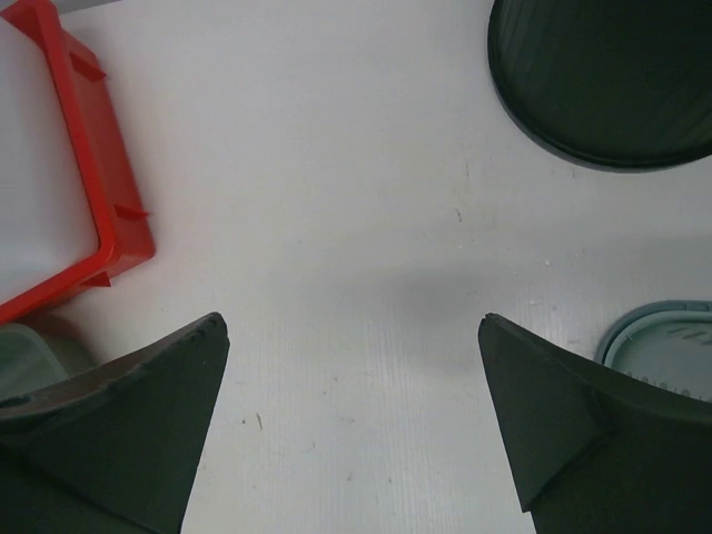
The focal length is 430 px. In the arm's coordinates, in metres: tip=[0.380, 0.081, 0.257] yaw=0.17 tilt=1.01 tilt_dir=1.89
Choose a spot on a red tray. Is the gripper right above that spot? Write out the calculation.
Red tray: at (127, 247)
Going straight down, the gripper lands at: (418, 319)
Gap right in the picture ~ -0.267 m
Gap up in the picture ~ 0.066 m
Picture right, in the arm's axes = (cos(yaw), sin(yaw)) = (cos(0.17), sin(0.17)) = (0.986, 0.169)
Picture up, in the arm's axes = (-sin(yaw), cos(yaw)) = (-0.169, 0.986)
Move = gap right * picture right + gap up * picture up = -0.267 * (0.986, 0.169) + 0.066 * (-0.169, 0.986) = (-0.274, 0.020) m
Goal = tip + move = (0.380, 0.081) + (-0.274, 0.020) = (0.106, 0.101) m
Distance to move = sqrt((-0.274)**2 + 0.020**2) = 0.275 m
Lined up (within 0.02 m)? 0.275 >= 0.02, so no
